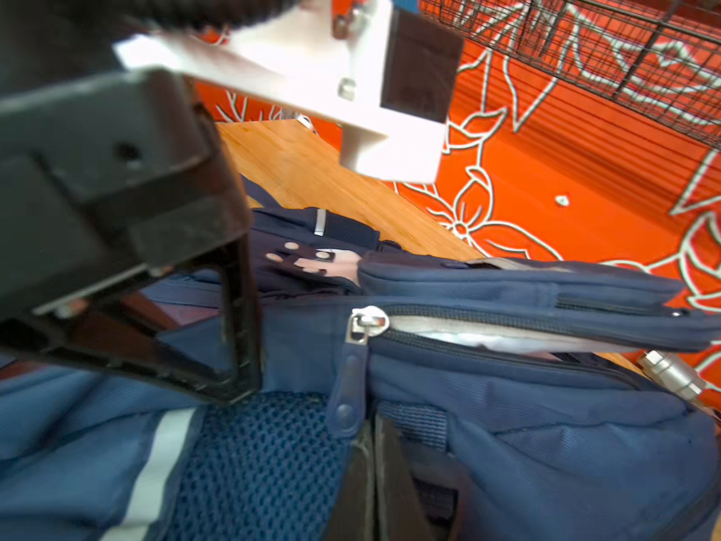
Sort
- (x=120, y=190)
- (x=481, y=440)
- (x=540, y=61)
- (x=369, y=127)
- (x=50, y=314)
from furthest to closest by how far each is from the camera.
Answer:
(x=540, y=61) > (x=481, y=440) > (x=369, y=127) > (x=50, y=314) > (x=120, y=190)

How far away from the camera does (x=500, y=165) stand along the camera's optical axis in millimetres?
507

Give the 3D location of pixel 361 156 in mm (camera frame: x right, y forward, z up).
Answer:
(1, 117, 42)

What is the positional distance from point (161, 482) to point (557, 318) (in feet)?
0.562

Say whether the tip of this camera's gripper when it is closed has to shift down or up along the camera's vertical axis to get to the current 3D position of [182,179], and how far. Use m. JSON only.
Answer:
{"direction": "up", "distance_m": 0.065}

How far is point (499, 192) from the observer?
52.2cm

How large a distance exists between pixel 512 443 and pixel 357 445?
0.274ft

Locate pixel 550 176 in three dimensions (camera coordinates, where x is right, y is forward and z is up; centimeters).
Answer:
(30.6, 46.5, 14.2)

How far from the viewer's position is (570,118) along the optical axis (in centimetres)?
42.3

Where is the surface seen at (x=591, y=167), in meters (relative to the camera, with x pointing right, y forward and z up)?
(0.345, 0.428, 0.144)

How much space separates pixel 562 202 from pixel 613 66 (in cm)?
17.6

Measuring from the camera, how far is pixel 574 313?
0.435 feet

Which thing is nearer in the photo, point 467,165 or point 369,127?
point 369,127

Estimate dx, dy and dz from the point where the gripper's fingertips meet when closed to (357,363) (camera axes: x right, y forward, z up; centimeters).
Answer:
(-0.5, 2.6, 1.3)

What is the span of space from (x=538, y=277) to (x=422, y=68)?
3.99 inches

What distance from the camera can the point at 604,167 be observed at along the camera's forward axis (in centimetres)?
41.7

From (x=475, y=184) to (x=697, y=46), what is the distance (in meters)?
0.298

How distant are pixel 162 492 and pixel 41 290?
83 millimetres

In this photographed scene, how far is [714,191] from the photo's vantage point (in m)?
0.355

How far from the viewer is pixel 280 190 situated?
0.513 m

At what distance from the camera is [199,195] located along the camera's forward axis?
2.57 inches

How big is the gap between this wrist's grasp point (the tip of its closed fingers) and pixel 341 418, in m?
0.013

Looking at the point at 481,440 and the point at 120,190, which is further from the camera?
the point at 481,440

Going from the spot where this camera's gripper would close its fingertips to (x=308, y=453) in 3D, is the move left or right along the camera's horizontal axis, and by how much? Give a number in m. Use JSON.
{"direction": "left", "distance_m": 0.025}

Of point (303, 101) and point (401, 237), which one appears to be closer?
point (303, 101)

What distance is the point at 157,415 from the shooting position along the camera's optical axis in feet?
0.434

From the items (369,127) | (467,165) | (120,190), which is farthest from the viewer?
(467,165)
